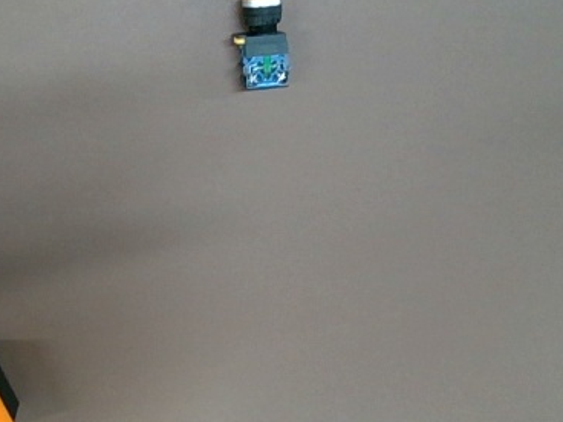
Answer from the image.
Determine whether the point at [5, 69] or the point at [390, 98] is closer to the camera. It's the point at [5, 69].
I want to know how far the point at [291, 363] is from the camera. It's about 56.8 centimeters away.
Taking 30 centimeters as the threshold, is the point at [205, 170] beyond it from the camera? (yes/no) Yes.
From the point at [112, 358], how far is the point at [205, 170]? About 19.5 centimeters, straight-line.
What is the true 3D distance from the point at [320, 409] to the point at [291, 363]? Around 6.5 centimeters.
